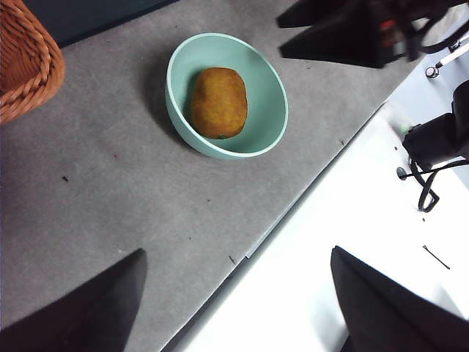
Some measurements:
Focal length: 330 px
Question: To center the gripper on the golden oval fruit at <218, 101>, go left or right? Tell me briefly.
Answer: The golden oval fruit at <218, 101>? left.

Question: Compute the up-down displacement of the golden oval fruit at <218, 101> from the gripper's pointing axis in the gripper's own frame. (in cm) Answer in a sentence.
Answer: You need 2.9 cm up.

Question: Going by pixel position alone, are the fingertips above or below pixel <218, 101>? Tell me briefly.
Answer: In the 2D image, the fingertips are below pixel <218, 101>.

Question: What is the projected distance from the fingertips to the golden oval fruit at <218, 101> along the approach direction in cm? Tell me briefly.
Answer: About 20.1 cm along the axis.

